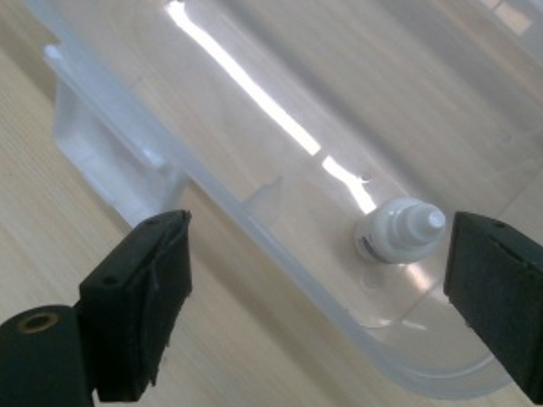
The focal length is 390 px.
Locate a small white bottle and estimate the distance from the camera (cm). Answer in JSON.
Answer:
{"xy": [399, 230], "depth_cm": 16.2}

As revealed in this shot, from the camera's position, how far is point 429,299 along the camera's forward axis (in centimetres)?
22.2

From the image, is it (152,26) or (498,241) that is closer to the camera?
(498,241)

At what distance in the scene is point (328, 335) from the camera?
0.220 m

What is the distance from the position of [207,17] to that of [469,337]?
25.0 cm

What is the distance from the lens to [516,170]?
0.762ft

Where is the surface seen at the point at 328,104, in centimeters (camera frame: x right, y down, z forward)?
(3.5, -6.1, 24.1)

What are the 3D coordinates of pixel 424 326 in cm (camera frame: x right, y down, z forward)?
(8.7, 7.0, 22.0)

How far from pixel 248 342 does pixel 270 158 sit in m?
0.107

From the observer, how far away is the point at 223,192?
0.768 ft

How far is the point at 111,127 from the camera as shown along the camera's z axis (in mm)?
142

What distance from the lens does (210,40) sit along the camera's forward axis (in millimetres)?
249

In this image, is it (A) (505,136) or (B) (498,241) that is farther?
(A) (505,136)

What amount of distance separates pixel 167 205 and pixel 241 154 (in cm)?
8.6

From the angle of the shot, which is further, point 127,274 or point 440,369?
point 440,369

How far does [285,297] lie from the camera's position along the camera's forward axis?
22.4cm

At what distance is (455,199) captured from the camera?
9.07 inches

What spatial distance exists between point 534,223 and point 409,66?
121 millimetres

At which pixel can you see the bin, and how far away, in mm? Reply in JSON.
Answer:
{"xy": [370, 107], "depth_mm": 240}
